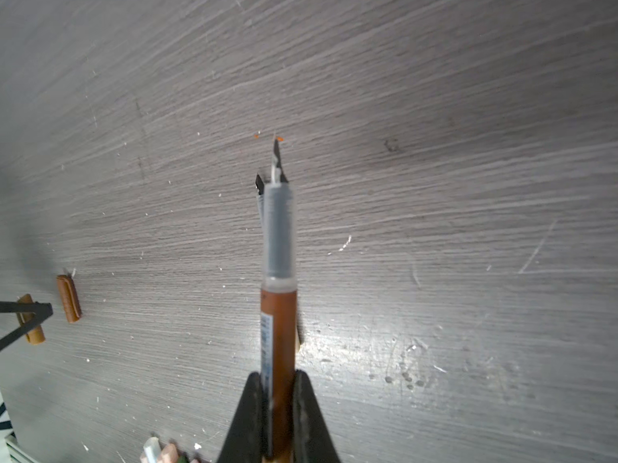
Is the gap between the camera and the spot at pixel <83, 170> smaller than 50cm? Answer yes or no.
yes

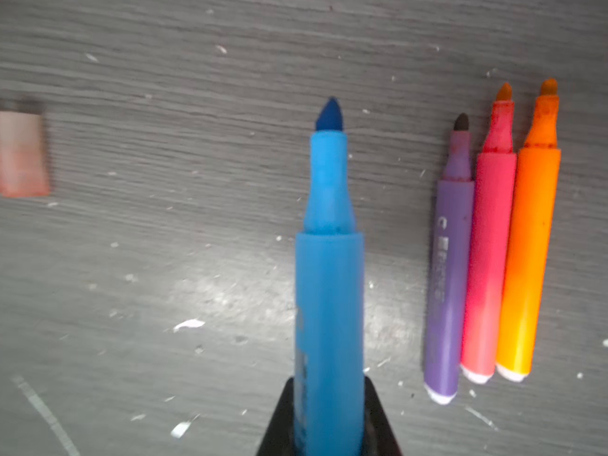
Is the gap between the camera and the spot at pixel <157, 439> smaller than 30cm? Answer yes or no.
yes

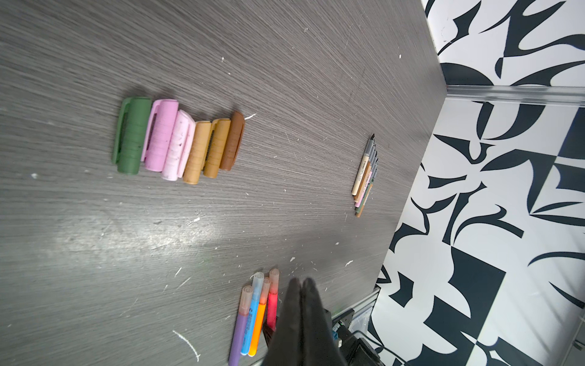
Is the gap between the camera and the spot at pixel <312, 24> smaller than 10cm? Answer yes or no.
no

